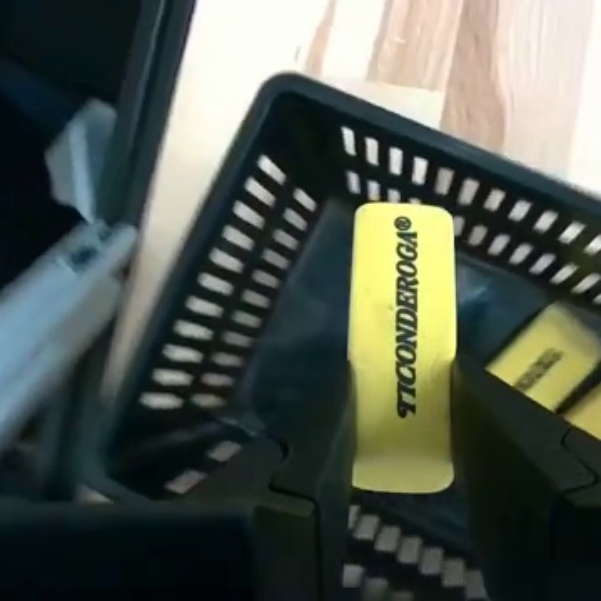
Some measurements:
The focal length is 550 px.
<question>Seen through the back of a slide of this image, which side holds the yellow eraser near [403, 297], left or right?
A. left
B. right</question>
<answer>A. left</answer>
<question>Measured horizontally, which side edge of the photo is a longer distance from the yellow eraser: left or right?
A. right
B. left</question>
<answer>B. left</answer>
